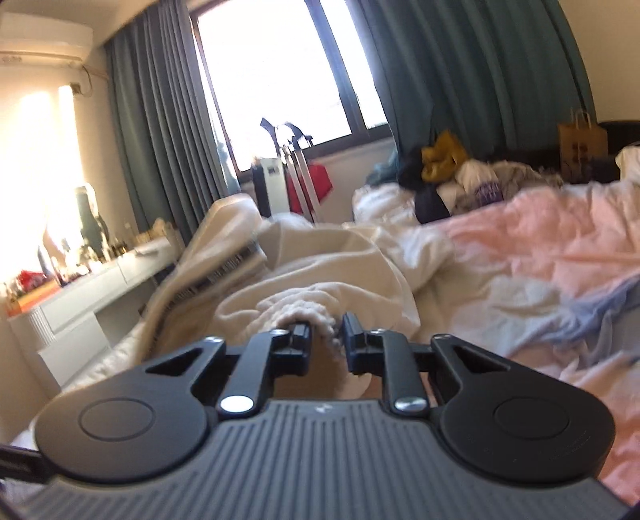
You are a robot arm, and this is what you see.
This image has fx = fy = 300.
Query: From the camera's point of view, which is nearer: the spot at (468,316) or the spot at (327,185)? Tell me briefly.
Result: The closer one is the spot at (468,316).
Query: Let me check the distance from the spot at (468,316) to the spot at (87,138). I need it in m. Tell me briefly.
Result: About 2.41 metres apart.
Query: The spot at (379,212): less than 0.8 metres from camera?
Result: no
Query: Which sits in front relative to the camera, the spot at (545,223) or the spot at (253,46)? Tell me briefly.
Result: I'd say the spot at (545,223).
